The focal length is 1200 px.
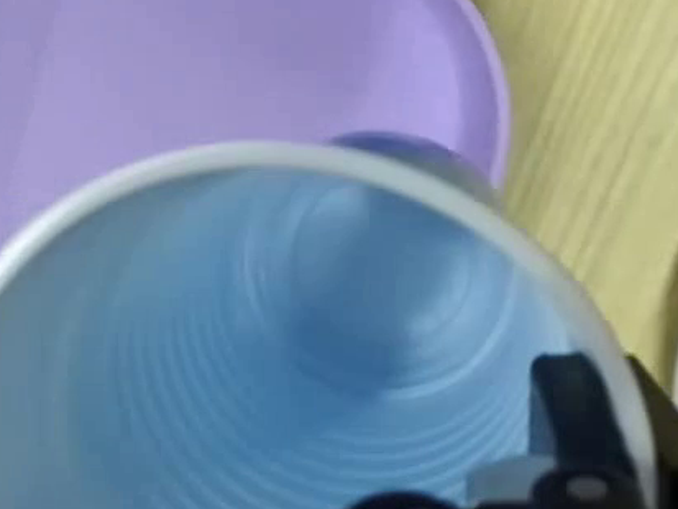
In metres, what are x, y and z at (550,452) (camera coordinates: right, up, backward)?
(0.026, -0.024, -0.144)

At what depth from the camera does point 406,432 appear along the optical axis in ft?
0.766

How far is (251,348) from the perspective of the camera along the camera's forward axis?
0.768 ft

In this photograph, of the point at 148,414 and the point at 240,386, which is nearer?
the point at 148,414

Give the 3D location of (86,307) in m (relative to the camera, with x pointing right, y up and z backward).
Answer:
(-0.039, -0.008, -0.188)

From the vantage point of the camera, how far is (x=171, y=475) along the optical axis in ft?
0.668

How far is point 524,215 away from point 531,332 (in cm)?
14.3

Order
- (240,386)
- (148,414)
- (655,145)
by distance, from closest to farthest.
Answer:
1. (148,414)
2. (240,386)
3. (655,145)

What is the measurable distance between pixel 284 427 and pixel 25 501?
0.215 ft

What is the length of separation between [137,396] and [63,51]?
204 millimetres

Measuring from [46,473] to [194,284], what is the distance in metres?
0.053

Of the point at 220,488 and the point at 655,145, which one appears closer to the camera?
the point at 220,488

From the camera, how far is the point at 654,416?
147 mm

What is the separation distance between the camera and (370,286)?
24.7 centimetres

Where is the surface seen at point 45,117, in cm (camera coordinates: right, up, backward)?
(-9.3, 4.3, -38.7)

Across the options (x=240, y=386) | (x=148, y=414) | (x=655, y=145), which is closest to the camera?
(x=148, y=414)

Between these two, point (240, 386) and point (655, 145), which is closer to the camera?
point (240, 386)

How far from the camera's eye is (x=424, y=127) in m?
0.372

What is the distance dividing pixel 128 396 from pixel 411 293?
70mm

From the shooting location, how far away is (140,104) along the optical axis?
38.3 cm

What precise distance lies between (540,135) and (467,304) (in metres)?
0.136

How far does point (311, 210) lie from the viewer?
24.5 cm

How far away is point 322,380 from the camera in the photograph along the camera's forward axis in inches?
9.54
